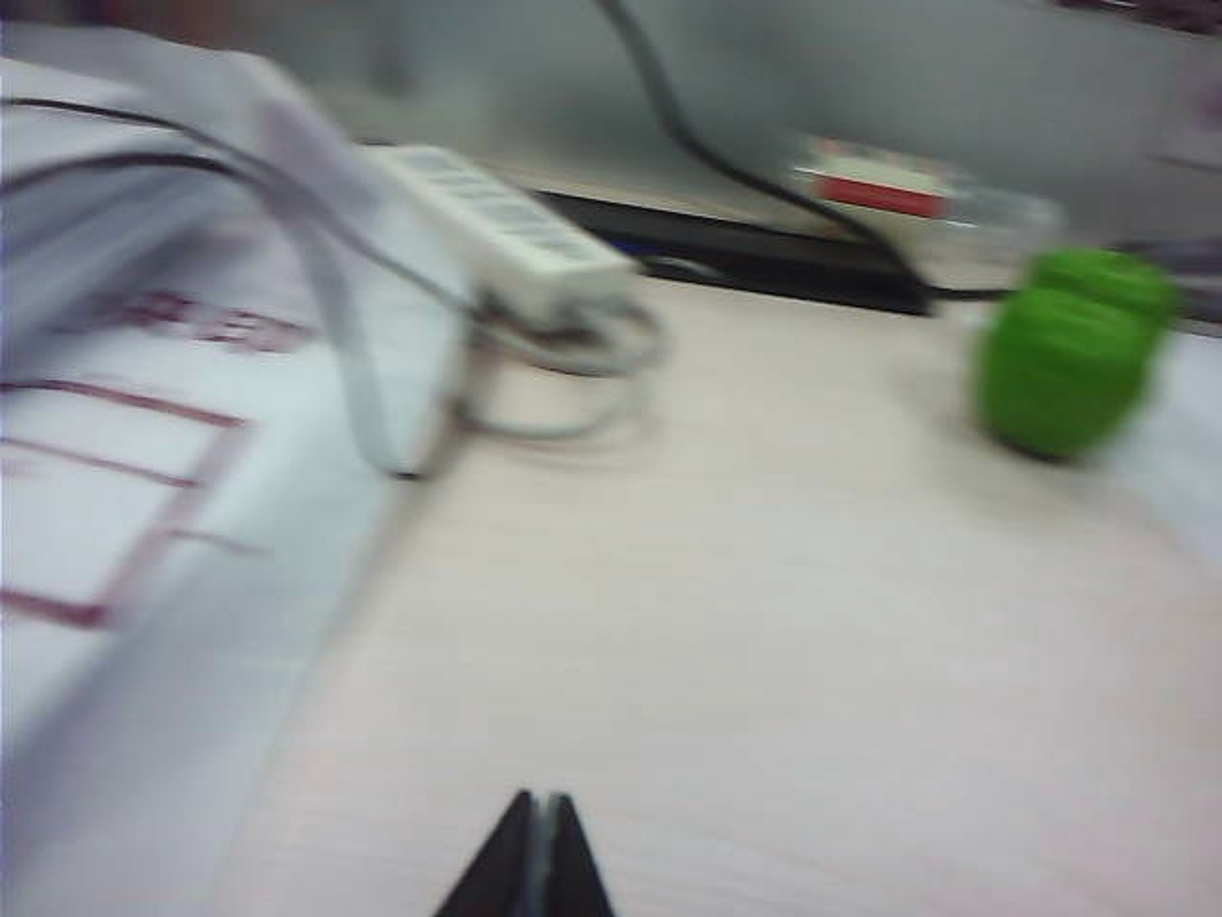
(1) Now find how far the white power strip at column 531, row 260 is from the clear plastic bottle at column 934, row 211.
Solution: 317 mm.
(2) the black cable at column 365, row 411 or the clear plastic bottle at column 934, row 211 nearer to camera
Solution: The black cable.
